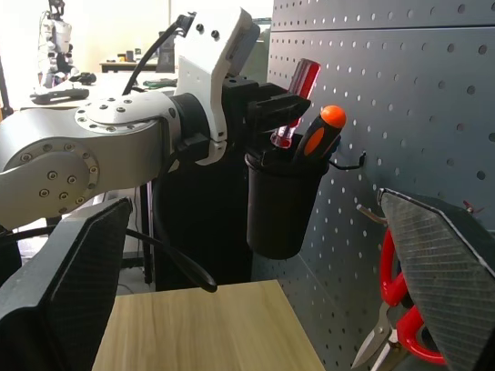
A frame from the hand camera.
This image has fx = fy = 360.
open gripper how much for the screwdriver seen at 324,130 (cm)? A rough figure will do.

I'd say 3 centimetres.

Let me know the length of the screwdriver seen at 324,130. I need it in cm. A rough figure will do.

It comes to about 6 centimetres.

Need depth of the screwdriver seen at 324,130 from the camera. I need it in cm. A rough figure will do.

I'd estimate 31 centimetres.

